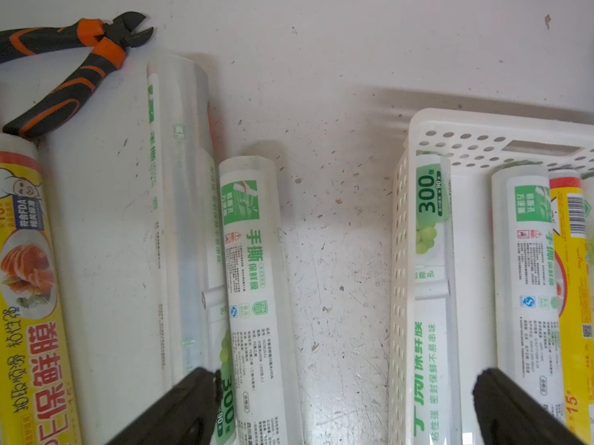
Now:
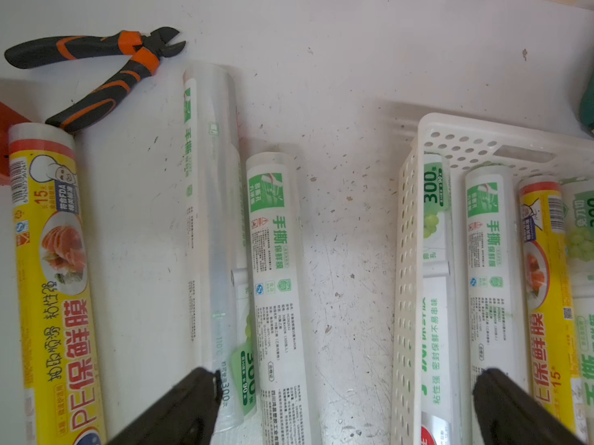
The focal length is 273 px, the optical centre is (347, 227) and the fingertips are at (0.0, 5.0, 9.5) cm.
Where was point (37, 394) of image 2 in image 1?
[4, 427]
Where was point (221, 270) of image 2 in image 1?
[191, 291]
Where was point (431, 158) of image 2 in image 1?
[427, 160]
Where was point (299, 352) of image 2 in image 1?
[276, 381]
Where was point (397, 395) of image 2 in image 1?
[389, 418]
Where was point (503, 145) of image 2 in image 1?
[513, 140]
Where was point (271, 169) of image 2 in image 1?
[244, 176]
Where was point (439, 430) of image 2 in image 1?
out of view
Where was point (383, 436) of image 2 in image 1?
out of view
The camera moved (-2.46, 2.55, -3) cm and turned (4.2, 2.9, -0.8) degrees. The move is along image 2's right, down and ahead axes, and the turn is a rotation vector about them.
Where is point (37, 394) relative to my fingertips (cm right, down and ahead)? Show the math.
Match in image 1: (4, 427)
Lens distortion: small
Without the rotation = (4, 427) rotated by (-4.2, -2.9, 0.8) degrees = (-61, 470)
Parallax in x = -61 - 37 = -98 px
Pixels from centre = -61 - 347 = -408 px
Depth = (focal length * move right - pixels from centre * move ahead) / parallax = (273 * (-2.46) - (-408) * (-3)) / (-98) = (-671.58 - 1224) / (-98) = -1895.58 / (-98) = 19.3 cm
Right of the camera ≈ -22.0 cm
Down from the camera ≈ 11.2 cm
From the fingertips = (right, down, depth) - fingertips = (-22.0, 11.2, 19.3) - (0.0, 5.0, 9.5) = (-22.0, 6.2, 9.8) cm
Between the fingers? no
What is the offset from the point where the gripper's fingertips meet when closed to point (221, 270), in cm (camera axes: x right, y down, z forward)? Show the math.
Match in image 1: (191, 291)
Lens distortion: small
Without the rotation = (191, 291) rotated by (-4.2, -2.9, 0.8) degrees = (168, 313)
Parallax in x = 168 - 221 = -53 px
Pixels from centre = 168 - 347 = -179 px
Depth = (focal length * move right - pixels from centre * move ahead) / parallax = (273 * (-2.46) - (-179) * (-3)) / (-53) = (-671.58 - 537) / (-53) = -1208.58 / (-53) = 22.8 cm
Right of the camera ≈ -10.5 cm
Down from the camera ≈ 3.4 cm
From the fingertips = (right, down, depth) - fingertips = (-10.5, 3.4, 22.8) - (0.0, 5.0, 9.5) = (-10.5, -1.6, 13.3) cm
Between the fingers? no
